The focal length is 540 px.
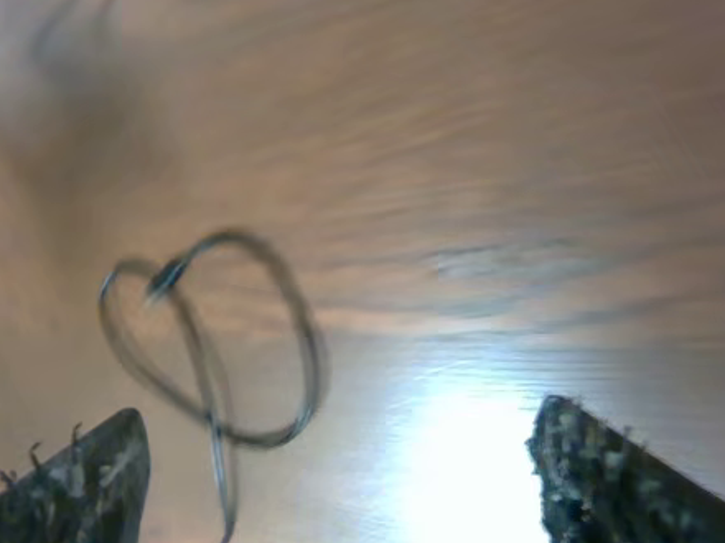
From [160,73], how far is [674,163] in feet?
1.086

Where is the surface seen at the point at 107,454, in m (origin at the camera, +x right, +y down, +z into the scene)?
(-0.037, 0.026, 0.075)

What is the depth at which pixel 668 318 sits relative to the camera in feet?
0.853

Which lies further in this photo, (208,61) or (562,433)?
(208,61)

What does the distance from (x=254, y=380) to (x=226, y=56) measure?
0.227 metres

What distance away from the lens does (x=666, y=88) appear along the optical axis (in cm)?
24.5

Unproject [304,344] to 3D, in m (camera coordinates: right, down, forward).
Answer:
(-0.040, 0.049, 0.359)

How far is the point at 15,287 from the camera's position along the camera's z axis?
512 millimetres

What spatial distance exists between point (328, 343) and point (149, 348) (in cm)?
17.5

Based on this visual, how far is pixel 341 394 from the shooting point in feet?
1.153

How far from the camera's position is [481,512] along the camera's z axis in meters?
0.320

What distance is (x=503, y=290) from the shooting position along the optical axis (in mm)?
293

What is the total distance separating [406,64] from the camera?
0.974 ft

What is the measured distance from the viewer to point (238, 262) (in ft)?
1.227

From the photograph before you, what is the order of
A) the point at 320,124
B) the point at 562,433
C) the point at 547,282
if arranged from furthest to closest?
1. the point at 320,124
2. the point at 547,282
3. the point at 562,433

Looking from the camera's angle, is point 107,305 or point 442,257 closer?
point 442,257

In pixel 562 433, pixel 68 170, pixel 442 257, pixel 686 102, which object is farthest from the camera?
pixel 68 170

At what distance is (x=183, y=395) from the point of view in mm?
422

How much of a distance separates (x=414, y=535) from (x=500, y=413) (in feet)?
0.348

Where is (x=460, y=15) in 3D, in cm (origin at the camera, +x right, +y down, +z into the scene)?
(5.1, -13.4, 27.9)

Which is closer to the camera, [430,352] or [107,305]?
[430,352]

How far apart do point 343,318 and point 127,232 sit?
0.672ft

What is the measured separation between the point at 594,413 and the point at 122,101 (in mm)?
387
